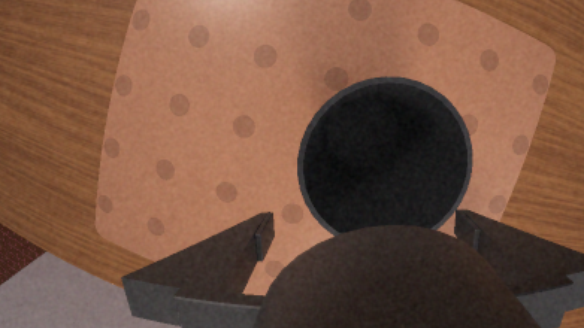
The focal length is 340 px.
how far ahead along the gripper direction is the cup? 13.0 centimeters
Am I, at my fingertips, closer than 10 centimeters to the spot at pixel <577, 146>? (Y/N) N
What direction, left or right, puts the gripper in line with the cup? right
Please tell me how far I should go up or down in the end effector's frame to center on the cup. up: 0.6 centimeters
